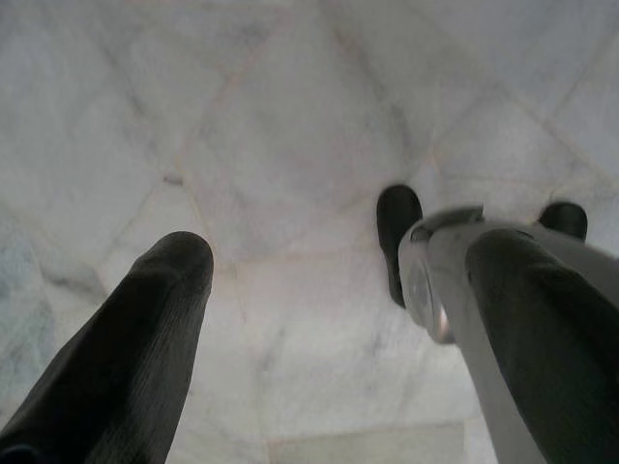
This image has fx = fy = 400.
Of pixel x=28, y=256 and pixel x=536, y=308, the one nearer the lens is pixel x=536, y=308.
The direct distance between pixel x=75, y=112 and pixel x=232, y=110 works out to 24.2 cm.
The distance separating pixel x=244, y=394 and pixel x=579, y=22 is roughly 75.5 cm.
